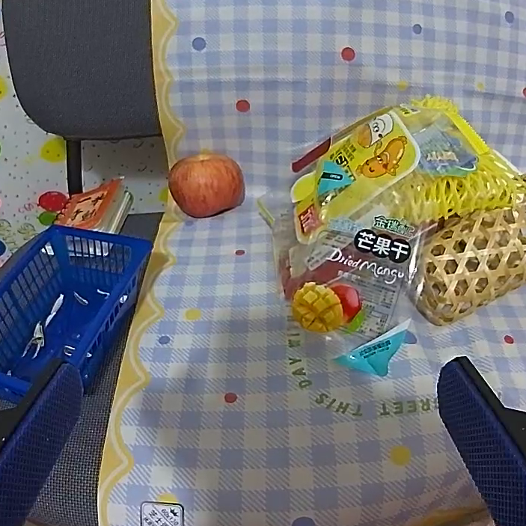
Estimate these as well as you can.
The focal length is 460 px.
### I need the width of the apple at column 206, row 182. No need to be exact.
0.08 meters

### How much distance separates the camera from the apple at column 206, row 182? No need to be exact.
0.49 meters

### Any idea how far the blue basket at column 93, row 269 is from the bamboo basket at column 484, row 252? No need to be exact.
0.33 meters

